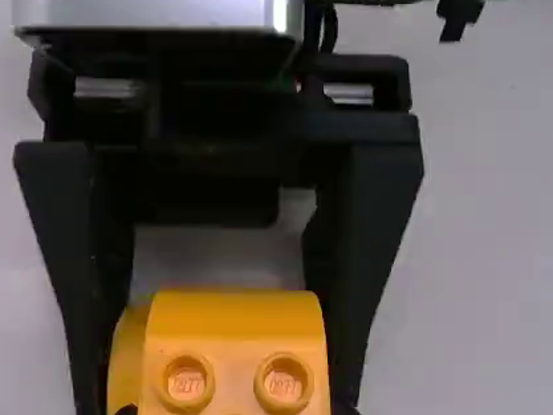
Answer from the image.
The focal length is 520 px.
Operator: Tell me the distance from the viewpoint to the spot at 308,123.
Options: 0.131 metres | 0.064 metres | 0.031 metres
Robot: 0.131 metres
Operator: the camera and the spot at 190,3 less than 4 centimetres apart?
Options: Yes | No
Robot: No
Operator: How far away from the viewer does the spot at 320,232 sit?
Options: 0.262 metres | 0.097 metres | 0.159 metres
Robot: 0.159 metres
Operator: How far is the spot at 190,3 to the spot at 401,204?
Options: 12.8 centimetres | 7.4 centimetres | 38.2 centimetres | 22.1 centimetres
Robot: 7.4 centimetres
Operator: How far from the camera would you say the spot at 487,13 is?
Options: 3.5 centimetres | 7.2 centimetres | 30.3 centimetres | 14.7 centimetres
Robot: 30.3 centimetres
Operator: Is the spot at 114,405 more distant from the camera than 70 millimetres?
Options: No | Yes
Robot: Yes
